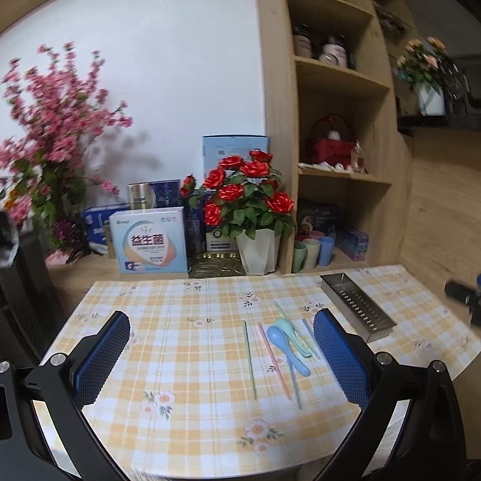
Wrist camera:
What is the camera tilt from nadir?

69°

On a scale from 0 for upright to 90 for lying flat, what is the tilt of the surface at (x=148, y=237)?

1°

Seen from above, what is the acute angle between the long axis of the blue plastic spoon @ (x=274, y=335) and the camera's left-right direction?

59°

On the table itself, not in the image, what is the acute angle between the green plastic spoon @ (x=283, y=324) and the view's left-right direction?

65°

